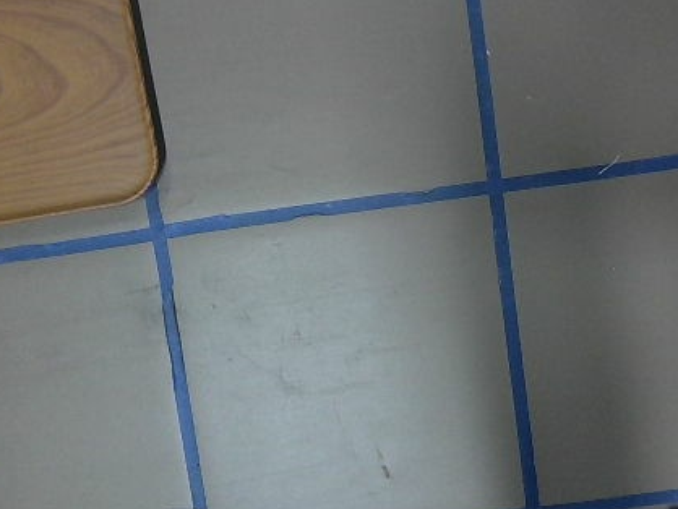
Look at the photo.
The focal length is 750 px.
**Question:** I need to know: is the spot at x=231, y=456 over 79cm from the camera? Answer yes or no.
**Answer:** no

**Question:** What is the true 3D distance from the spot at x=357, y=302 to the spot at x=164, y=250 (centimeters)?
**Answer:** 14.3

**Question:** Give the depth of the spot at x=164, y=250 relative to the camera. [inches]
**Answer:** 21.4

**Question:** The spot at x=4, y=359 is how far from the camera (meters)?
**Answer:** 0.558

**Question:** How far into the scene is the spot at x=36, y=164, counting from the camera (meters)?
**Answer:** 0.542

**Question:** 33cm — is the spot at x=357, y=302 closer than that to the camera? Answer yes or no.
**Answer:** no

